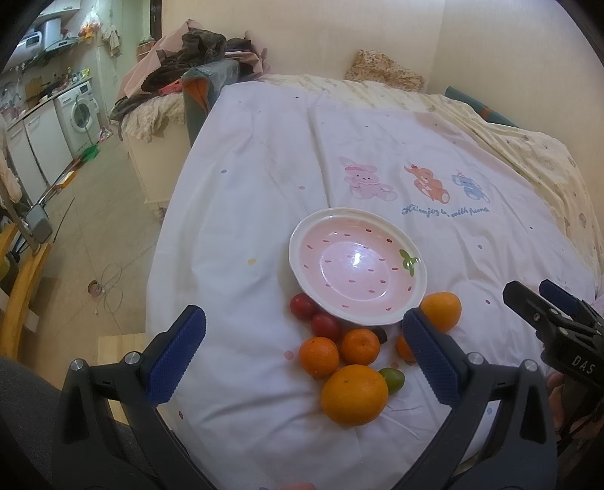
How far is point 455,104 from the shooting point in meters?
0.97

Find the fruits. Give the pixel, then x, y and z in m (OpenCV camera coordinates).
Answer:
[354, 394], at (0.042, 0.126, 0.159)

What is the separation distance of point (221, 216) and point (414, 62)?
1930 mm

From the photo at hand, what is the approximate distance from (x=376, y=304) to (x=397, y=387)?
0.373ft

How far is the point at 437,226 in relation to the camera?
1.283 ft

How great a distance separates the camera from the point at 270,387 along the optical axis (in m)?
0.19

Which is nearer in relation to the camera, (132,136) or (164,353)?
(164,353)

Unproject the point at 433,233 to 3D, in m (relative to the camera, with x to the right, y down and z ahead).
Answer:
(0.237, -0.017, 0.377)

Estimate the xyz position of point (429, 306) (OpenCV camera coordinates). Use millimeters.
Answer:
(153, 79, 246)

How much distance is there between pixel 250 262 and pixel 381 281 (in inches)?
7.08

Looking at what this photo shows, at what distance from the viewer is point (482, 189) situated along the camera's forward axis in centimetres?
50.4

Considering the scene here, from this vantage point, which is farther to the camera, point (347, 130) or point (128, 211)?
point (128, 211)

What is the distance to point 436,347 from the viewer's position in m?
0.07

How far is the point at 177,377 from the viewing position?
0.07 meters

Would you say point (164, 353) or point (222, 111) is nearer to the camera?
point (164, 353)

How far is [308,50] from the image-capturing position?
46.29 inches

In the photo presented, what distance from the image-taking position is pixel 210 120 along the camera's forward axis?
43.1 cm

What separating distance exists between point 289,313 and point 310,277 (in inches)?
2.23
